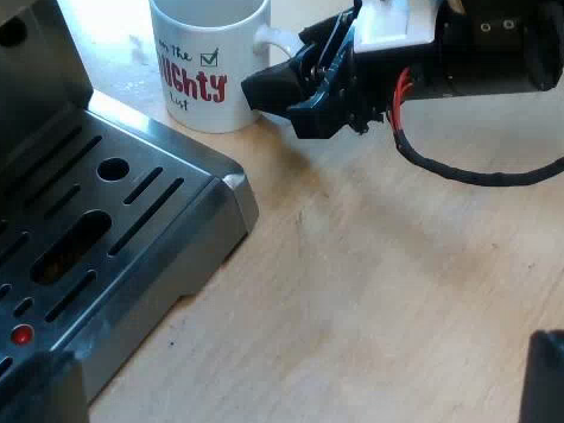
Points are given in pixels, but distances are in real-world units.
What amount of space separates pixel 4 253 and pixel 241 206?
0.138 metres

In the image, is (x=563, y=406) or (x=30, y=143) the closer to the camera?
(x=563, y=406)

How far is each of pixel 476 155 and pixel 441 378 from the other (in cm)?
18.4

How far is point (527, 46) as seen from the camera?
351 millimetres

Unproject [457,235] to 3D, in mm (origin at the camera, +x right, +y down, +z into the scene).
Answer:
(117, 16, 481)

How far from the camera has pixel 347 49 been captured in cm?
41.0

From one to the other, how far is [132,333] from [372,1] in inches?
8.95

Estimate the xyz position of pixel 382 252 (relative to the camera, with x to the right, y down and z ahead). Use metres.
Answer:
(0.066, 0.027, 0.471)

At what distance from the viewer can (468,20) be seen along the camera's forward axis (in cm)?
35.2

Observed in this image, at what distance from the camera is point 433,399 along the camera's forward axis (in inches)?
16.02

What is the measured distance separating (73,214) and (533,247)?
0.293 m

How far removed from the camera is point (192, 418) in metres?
0.396

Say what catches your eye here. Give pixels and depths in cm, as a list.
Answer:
- wooden table [403,286]: 45.4 cm
- mug [207,43]: 46.5 cm

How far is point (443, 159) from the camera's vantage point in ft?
1.717

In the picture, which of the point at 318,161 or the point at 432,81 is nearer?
the point at 432,81

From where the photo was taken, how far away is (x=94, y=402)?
400 mm

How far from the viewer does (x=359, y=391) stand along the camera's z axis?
409 mm

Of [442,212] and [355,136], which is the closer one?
[442,212]
